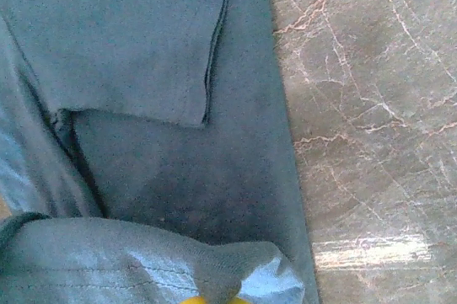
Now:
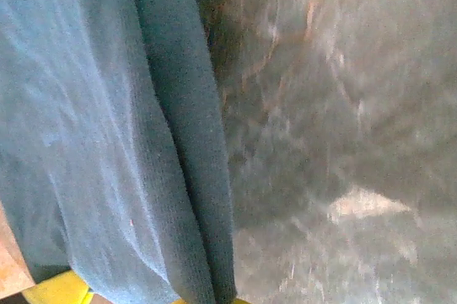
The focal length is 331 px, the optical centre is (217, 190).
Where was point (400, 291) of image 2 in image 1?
out of view
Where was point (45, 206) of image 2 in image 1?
out of view
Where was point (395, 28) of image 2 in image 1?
out of view
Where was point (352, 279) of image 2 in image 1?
out of view
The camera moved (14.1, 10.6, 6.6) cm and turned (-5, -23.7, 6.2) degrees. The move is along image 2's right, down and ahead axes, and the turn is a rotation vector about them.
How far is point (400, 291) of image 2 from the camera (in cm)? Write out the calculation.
Same point in image 1: out of view, so can't triangulate
Estimated depth ≈ 10.6 cm
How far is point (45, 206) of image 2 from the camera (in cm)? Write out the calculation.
Same point in image 1: out of view, so can't triangulate
Estimated depth ≈ 21.6 cm
